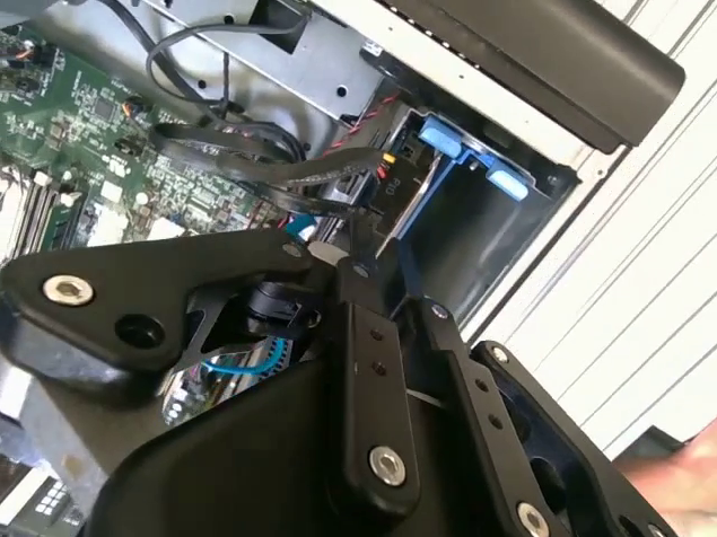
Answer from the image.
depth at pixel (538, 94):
6 inches
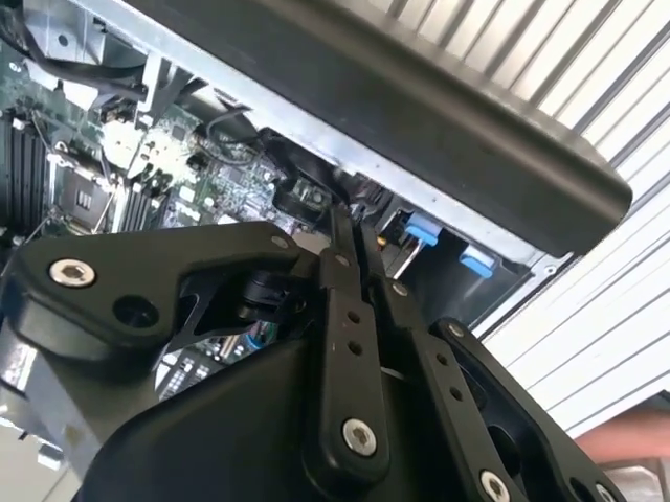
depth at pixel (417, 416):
3 inches
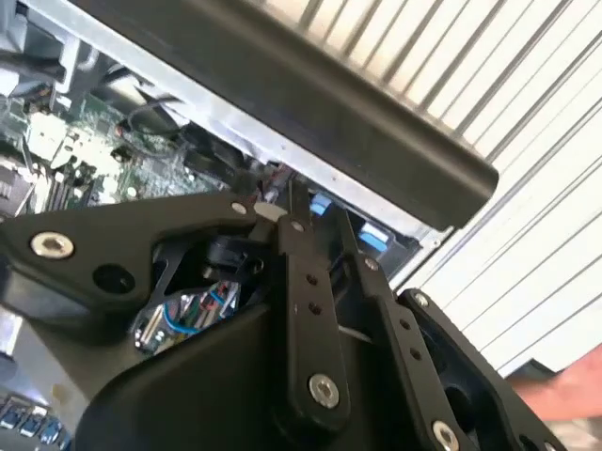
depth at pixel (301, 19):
11 inches
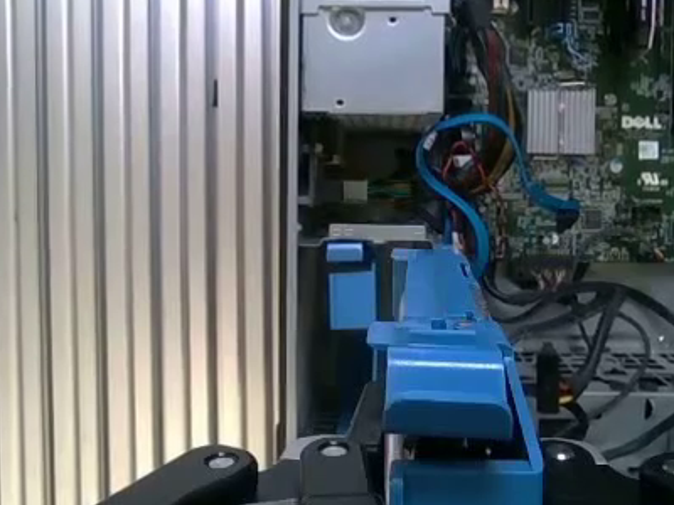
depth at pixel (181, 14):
18 inches
